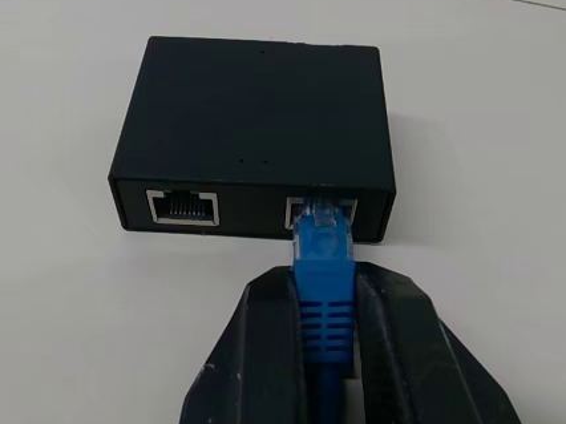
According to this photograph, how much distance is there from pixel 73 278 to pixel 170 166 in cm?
3.1

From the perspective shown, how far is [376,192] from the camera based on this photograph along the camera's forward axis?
0.337 ft

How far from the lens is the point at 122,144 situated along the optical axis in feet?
0.344

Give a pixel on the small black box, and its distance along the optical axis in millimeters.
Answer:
[247,114], 111 millimeters

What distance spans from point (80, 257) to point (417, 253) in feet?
0.240

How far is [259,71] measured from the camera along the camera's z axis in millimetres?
120

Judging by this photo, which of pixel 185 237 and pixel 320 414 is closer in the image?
pixel 320 414

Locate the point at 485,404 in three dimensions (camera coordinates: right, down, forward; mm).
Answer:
(25, 23, 63)

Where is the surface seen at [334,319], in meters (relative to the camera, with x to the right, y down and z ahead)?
(0.008, 0.018, 0.086)

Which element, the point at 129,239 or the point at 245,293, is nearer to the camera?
the point at 245,293

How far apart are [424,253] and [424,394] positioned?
0.194 ft

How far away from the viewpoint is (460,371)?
0.211 feet

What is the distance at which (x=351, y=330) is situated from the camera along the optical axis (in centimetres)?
8.7

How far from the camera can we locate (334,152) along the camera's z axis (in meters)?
0.107

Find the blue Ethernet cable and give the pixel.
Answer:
(326, 315)

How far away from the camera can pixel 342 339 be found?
0.087m

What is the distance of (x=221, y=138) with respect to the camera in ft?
0.351

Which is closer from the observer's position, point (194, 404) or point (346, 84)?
point (194, 404)
